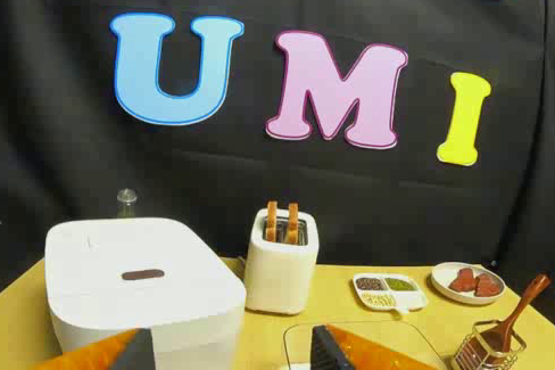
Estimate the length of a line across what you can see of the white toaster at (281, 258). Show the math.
True span ≈ 12.4 cm
Edge pixels: (247, 253), (315, 264)
Span in pixels = √((315 - 247)² + (264 - 253)²) = 69 px
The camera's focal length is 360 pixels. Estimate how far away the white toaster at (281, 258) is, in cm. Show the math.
Depth = focal length × true span / span in pixels = 360 × 12.4 / 69 = 64.7 cm
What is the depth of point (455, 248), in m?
0.935
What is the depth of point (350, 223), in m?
0.913
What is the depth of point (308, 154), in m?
0.892
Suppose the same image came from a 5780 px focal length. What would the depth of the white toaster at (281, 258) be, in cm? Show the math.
Depth = focal length × true span / span in pixels = 5780 × 12.4 / 69 = 1038.7 cm
